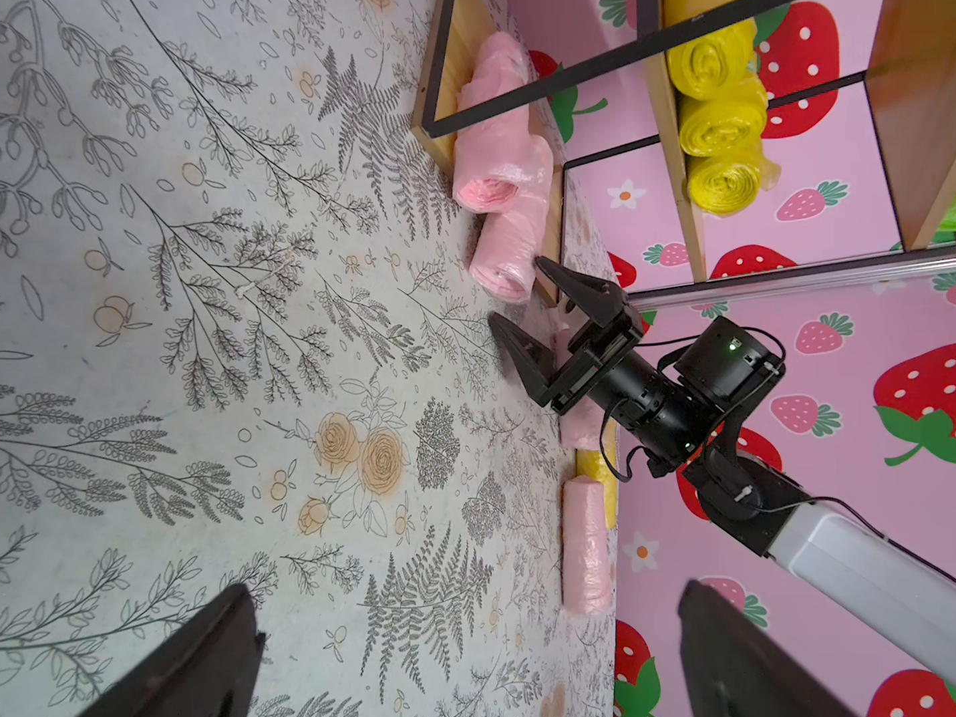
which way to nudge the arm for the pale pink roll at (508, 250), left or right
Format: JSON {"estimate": "right"}
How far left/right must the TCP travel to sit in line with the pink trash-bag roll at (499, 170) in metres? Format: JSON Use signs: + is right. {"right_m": 0.017}
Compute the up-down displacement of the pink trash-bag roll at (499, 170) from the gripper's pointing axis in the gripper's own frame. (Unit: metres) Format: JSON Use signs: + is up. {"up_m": 0.046}
